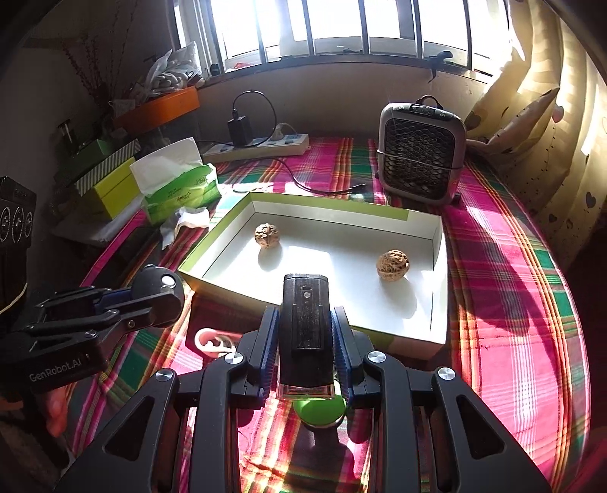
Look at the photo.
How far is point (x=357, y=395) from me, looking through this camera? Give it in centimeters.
That's 6.5 cm.
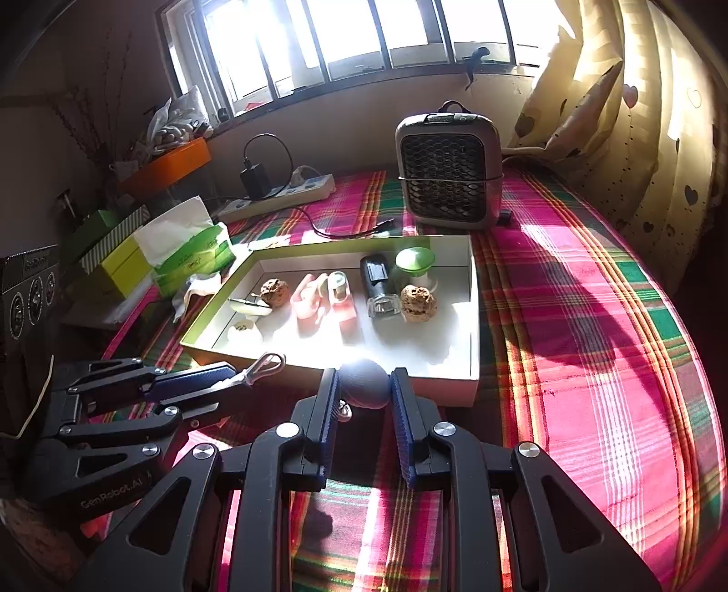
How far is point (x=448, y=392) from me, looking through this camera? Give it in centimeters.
That's 14.9 cm.
